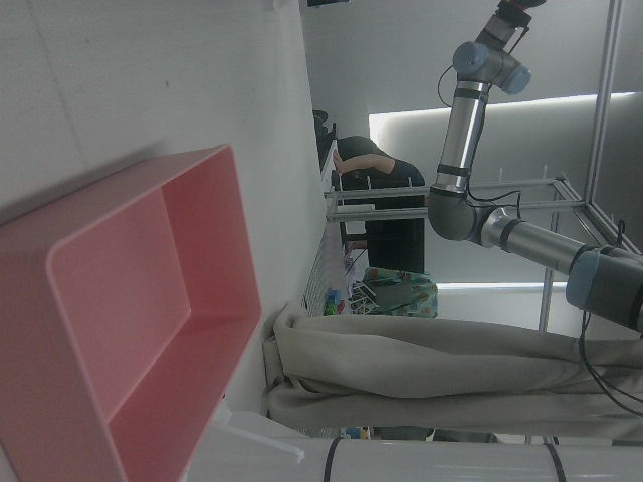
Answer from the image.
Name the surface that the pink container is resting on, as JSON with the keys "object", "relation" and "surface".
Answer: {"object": "pink container", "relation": "on", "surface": "white surface"}
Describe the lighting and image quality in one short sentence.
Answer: The image is dim and slightly hazy, with bright strips of light in the background.
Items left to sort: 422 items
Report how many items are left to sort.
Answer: 422 items
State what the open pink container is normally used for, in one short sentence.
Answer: It is normally used for holding or storing small items.
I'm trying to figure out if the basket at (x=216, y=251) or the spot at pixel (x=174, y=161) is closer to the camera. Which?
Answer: the spot at pixel (x=174, y=161)
